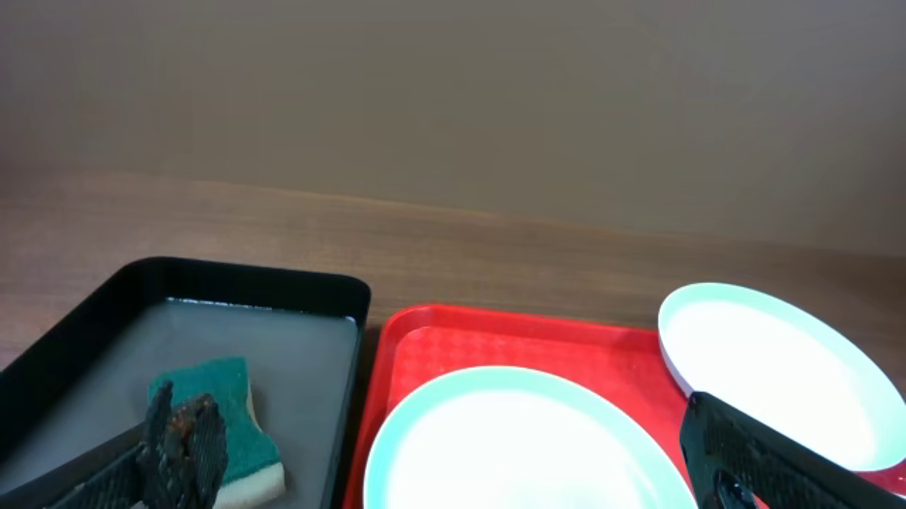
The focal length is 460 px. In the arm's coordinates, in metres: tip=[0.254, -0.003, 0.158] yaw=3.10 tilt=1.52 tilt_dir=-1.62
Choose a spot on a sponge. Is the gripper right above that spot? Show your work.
Sponge: at (252, 485)
Spot straight below the gripper: below the picture
Offset right in the picture ≈ -0.077 m
Offset up in the picture ≈ 0.073 m
Picture right, in the arm's axes = (cos(yaw), sin(yaw)) = (cos(3.10), sin(3.10)) = (-0.999, 0.042)
Picture up, in the arm's axes = (-sin(yaw), cos(yaw)) = (-0.042, -0.999)
Move = offset right × picture right + offset up × picture up = -0.077 × (-0.999, 0.042) + 0.073 × (-0.042, -0.999) = (0.074, -0.076) m
Target = tip + move = (0.254, -0.003) + (0.074, -0.076) = (0.328, -0.079) m
Distance to move = √(0.074² + (-0.076)²) = 0.106 m
Lined up (within 0.02 m)? 0.106 ≥ 0.02, so no
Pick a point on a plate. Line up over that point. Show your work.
Plate: at (501, 439)
Spot straight below the gripper: below the picture
Offset right in the picture ≈ 0.057 m
Offset up in the picture ≈ 0.132 m
Picture right, in the arm's axes = (cos(yaw), sin(yaw)) = (cos(3.10), sin(3.10)) = (-0.999, 0.042)
Picture up, in the arm's axes = (-sin(yaw), cos(yaw)) = (-0.042, -0.999)
Move = offset right × picture right + offset up × picture up = 0.057 × (-0.999, 0.042) + 0.132 × (-0.042, -0.999) = (-0.062, -0.129) m
Target = tip + move = (0.254, -0.003) + (-0.062, -0.129) = (0.192, -0.132) m
Distance to move = √((-0.062)² + (-0.129)²) = 0.143 m
Lined up before moving (within 0.02 m)? 0.143 ≥ 0.02, so no
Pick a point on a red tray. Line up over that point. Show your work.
Red tray: at (442, 340)
Spot straight below the gripper: below the picture
Offset right in the picture ≈ 0.016 m
Offset up in the picture ≈ 0.226 m
Picture right, in the arm's axes = (cos(yaw), sin(yaw)) = (cos(3.10), sin(3.10)) = (-0.999, 0.042)
Picture up, in the arm's axes = (-sin(yaw), cos(yaw)) = (-0.042, -0.999)
Move = offset right × picture right + offset up × picture up = 0.016 × (-0.999, 0.042) + 0.226 × (-0.042, -0.999) = (-0.025, -0.225) m
Target = tip + move = (0.254, -0.003) + (-0.025, -0.225) = (0.229, -0.228) m
Distance to move = √((-0.025)² + (-0.225)²) = 0.226 m
Lined up before moving (within 0.02 m)? 0.226 ≥ 0.02, so no
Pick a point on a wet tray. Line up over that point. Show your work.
Wet tray: at (180, 313)
Spot straight below the gripper: below the picture
Offset right in the picture ≈ -0.187 m
Offset up in the picture ≈ 0.215 m
Picture right, in the arm's axes = (cos(yaw), sin(yaw)) = (cos(3.10), sin(3.10)) = (-0.999, 0.042)
Picture up, in the arm's axes = (-sin(yaw), cos(yaw)) = (-0.042, -0.999)
Move = offset right × picture right + offset up × picture up = -0.187 × (-0.999, 0.042) + 0.215 × (-0.042, -0.999) = (0.178, -0.223) m
Target = tip + move = (0.254, -0.003) + (0.178, -0.223) = (0.432, -0.226) m
Distance to move = √(0.178² + (-0.223)²) = 0.285 m
Lined up before moving (within 0.02 m)? 0.285 ≥ 0.02, so no
